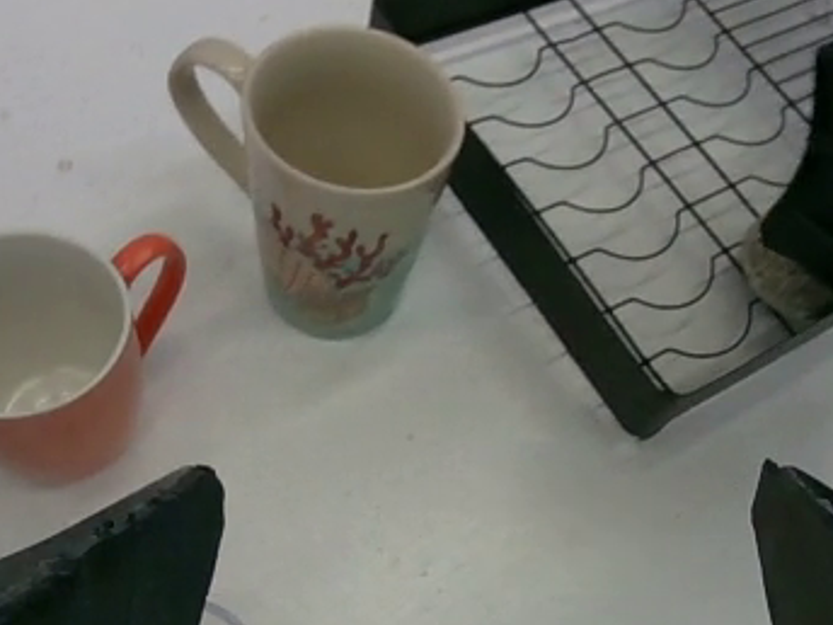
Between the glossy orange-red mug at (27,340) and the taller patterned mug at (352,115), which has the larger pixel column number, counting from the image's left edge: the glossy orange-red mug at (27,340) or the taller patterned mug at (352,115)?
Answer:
the taller patterned mug
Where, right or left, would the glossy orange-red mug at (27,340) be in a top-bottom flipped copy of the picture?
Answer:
left
